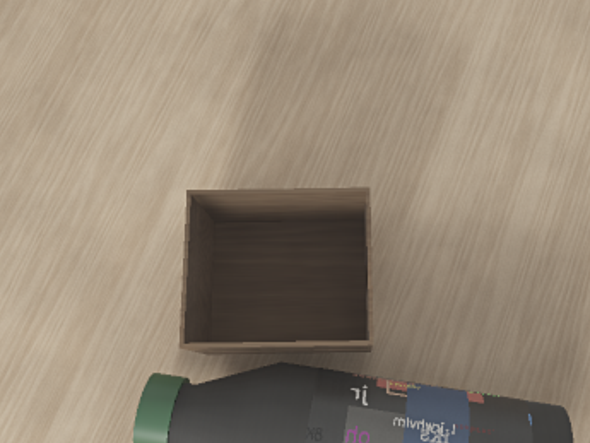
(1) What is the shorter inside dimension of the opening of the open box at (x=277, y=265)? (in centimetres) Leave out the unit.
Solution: 5.6
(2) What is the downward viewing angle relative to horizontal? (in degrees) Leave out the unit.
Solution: 77
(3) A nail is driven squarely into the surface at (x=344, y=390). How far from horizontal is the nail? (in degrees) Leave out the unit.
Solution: 42
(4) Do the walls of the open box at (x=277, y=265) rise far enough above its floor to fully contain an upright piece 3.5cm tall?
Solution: yep
